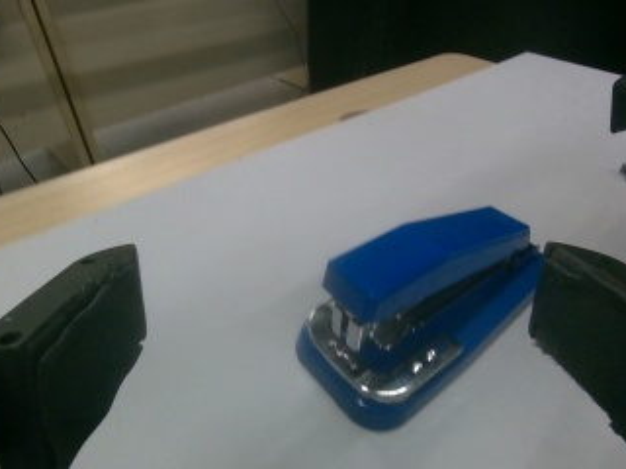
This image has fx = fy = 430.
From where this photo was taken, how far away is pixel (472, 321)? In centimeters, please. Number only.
18.8
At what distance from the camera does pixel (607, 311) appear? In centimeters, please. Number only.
7.3
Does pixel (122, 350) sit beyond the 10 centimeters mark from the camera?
No.
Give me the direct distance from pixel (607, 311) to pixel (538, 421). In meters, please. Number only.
0.116
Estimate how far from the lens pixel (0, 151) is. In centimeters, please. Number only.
110.1
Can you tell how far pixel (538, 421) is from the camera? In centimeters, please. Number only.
16.6
